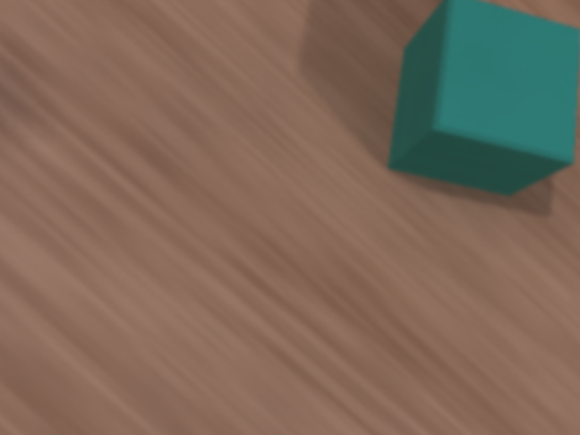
Prompt: Taking 50 cm as the threshold, is the spot at pixel (26, 180) beyond it from the camera? Reply YES or NO.
Response: NO

Prompt: distance from the spot at pixel (447, 123) to the spot at pixel (229, 91) (centimetres)? No need to be exact. Number only.
Response: 7

Prompt: the depth at the spot at pixel (229, 91) (centimetres)? No need to be exact. Number only.
Response: 23

